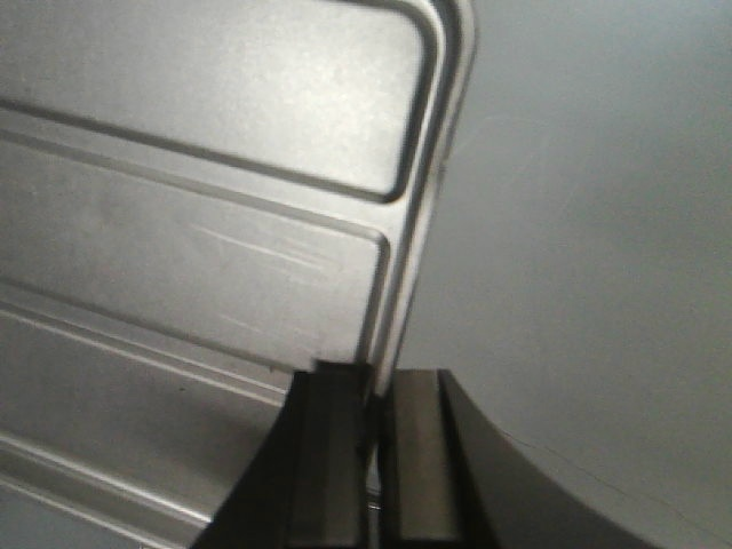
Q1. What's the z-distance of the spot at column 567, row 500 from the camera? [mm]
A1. It's 73 millimeters away.

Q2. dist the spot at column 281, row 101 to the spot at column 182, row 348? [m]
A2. About 0.06 meters, straight-line.

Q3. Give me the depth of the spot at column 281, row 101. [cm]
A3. It's about 12 centimeters away.

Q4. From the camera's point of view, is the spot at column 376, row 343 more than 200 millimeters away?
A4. no

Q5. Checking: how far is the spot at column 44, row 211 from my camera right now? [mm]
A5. Looks like 128 millimeters.

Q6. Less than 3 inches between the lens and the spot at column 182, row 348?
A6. no

